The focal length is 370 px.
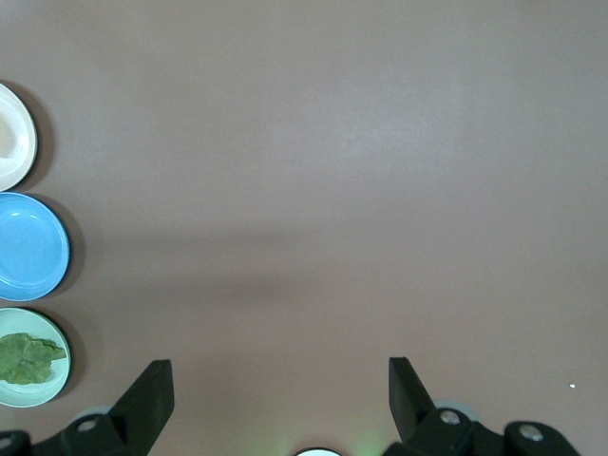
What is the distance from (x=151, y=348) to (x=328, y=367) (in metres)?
0.337

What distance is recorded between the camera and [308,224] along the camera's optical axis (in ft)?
2.128

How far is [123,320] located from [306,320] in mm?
344

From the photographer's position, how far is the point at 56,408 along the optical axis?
0.722 m

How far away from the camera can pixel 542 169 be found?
24.41 inches

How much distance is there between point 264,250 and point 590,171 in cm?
57.4

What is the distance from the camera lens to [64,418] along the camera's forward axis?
0.725 metres

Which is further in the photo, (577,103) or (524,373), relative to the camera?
(524,373)

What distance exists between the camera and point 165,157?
0.640 m

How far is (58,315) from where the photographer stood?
69.2 cm

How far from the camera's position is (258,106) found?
0.621m

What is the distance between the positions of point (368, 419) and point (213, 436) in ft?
1.003

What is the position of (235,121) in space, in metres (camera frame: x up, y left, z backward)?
(0.185, 0.121, -0.626)

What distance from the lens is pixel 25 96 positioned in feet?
2.076

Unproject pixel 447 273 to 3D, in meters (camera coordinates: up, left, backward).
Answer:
(-0.078, -0.252, -0.653)

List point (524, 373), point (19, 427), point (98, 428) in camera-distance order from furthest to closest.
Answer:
point (19, 427)
point (524, 373)
point (98, 428)

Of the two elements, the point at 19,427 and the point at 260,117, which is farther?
the point at 19,427
